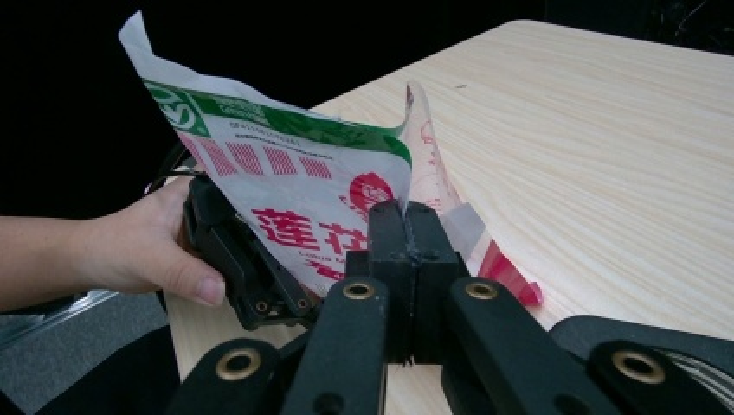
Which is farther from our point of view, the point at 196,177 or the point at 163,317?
the point at 163,317

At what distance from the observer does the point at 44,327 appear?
1218mm

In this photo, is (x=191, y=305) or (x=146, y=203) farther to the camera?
(x=191, y=305)

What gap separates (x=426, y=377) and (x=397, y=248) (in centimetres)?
15.7

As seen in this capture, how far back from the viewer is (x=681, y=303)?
0.707 feet

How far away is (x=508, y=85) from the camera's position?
439 mm

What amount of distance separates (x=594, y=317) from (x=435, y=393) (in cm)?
10.3

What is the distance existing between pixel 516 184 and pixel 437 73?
24.6 cm

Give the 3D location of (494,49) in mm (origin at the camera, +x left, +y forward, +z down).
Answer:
(-179, 523, -221)

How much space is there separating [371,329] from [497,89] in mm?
438

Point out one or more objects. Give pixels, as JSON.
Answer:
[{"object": "film", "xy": [366, 170]}, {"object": "packet", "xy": [295, 185]}]

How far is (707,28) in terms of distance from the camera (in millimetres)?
1433

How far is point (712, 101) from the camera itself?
348 mm

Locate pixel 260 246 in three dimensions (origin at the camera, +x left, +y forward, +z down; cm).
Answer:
(5.8, 20.7, 2.2)

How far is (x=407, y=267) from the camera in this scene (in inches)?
3.13

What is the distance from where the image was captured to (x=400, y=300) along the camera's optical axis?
8.0cm

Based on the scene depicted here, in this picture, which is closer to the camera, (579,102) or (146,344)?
(146,344)

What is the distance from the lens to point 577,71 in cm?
43.4
